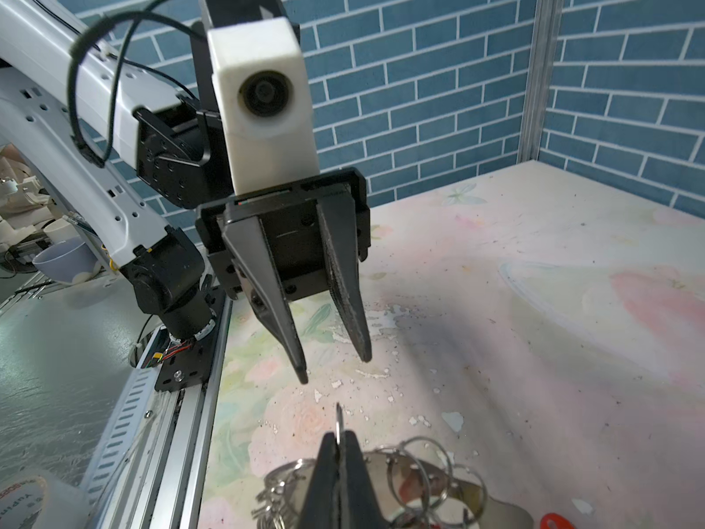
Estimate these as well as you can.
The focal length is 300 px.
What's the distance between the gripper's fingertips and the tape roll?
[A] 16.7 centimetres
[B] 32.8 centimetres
[B]
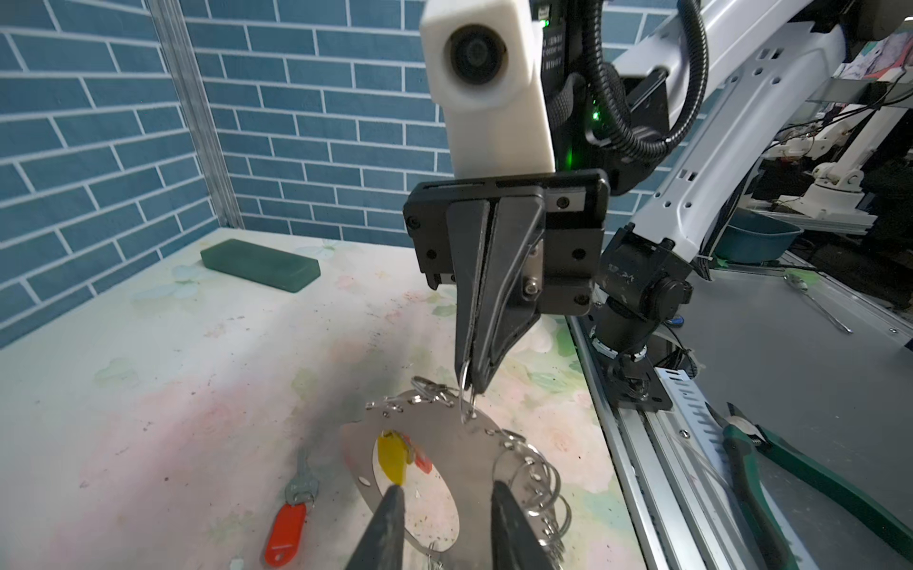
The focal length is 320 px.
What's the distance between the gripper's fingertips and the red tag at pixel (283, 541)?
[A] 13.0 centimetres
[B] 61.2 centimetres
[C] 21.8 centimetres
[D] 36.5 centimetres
[C]
